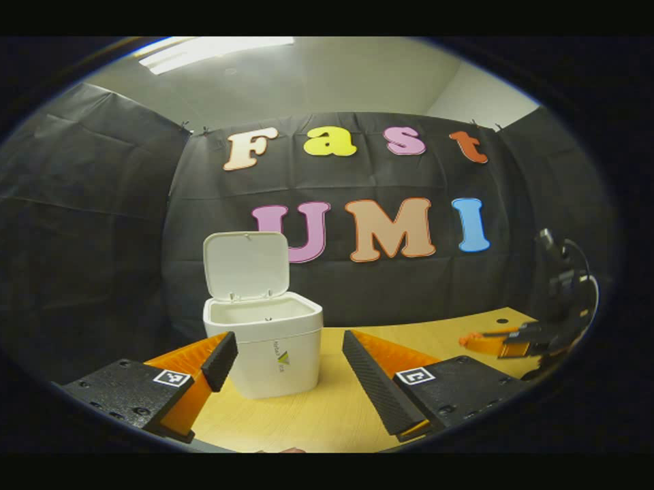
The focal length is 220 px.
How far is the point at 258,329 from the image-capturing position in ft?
0.95

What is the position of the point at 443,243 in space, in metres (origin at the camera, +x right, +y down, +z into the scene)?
(0.474, -0.009, 0.774)

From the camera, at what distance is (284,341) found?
31.4 centimetres

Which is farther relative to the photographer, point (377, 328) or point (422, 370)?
point (377, 328)

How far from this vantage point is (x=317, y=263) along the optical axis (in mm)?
827

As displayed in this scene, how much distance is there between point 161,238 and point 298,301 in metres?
0.77

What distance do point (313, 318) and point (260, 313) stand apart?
7.76 inches

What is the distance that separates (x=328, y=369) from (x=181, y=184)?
1.09 meters

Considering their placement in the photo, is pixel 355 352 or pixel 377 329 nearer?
pixel 355 352

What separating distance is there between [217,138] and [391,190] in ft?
3.07

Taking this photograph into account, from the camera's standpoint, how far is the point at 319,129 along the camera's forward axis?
35.52 inches

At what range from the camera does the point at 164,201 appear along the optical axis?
0.77 m

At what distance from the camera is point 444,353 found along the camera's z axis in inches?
20.34

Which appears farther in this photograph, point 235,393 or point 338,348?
point 338,348

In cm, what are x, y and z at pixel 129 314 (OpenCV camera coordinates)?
(-75.0, 31.3, 52.2)

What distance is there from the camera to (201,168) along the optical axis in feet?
2.87

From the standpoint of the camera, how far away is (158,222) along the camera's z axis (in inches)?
29.03

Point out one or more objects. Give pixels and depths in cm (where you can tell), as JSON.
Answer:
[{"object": "wooden table", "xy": [332, 415]}, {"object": "open garbage bin", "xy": [263, 340], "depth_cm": 29.6}]
